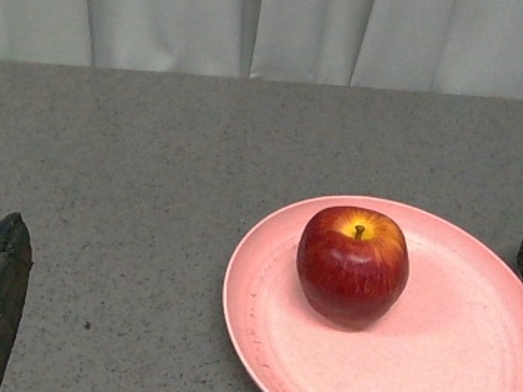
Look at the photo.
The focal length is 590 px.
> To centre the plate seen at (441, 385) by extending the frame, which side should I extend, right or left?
right
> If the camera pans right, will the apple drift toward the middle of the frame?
yes
